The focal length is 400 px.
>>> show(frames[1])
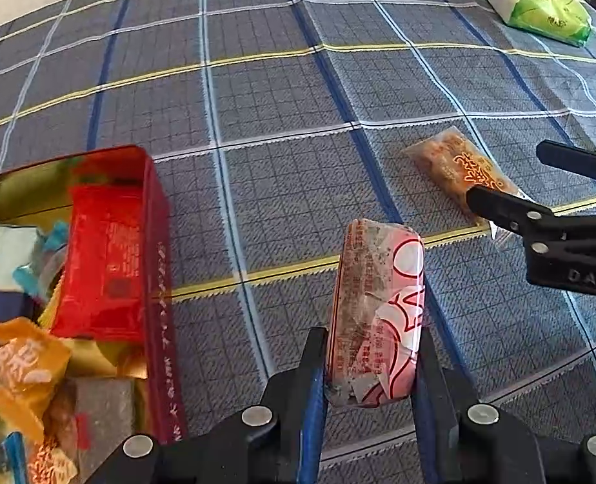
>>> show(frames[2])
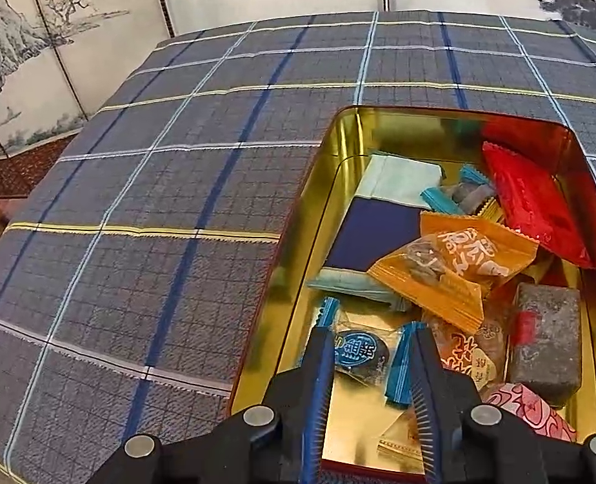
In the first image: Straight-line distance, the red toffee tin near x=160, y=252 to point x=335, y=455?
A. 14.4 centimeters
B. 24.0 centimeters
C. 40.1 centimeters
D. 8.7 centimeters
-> A
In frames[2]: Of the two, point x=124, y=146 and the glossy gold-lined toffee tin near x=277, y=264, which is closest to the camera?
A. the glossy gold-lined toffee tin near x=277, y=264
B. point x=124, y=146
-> A
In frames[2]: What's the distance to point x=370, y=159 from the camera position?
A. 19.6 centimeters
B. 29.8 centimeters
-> B
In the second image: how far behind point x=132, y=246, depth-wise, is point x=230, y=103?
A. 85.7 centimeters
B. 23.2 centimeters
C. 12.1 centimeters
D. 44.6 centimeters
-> C
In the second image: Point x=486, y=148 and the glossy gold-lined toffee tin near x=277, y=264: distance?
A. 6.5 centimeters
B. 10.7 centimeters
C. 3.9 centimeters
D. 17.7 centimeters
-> D
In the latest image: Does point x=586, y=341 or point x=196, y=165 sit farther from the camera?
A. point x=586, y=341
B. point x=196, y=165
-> B
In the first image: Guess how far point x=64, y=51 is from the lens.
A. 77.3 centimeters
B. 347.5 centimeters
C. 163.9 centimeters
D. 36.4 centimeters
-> D
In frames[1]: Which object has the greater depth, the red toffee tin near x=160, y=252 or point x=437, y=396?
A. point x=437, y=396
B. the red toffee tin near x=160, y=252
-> B
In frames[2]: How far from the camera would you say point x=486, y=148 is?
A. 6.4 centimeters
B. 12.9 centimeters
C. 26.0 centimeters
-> C
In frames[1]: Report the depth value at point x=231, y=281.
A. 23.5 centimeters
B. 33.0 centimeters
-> A
